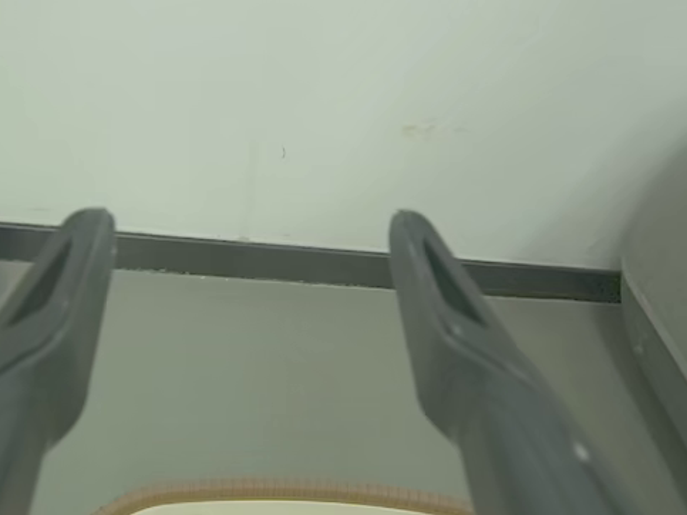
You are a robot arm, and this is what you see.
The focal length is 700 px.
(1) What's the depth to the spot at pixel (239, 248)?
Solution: ~28.8 inches
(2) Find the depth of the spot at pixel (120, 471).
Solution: ~22.0 inches
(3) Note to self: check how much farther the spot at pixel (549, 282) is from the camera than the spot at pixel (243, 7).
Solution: ~10.4 inches
